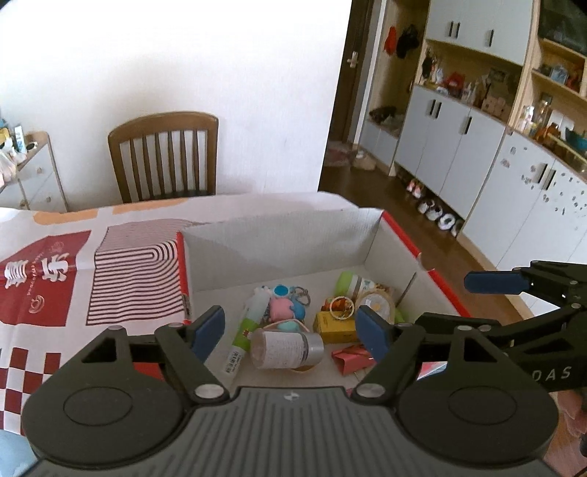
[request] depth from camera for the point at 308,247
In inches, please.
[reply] roughly 14.8 inches
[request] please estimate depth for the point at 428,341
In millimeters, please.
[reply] roughly 86 millimeters
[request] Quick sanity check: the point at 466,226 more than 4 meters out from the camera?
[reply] no
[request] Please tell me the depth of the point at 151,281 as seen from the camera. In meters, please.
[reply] roughly 0.355 meters
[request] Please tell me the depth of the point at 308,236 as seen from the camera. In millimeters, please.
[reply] roughly 365 millimeters
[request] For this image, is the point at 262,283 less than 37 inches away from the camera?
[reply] yes
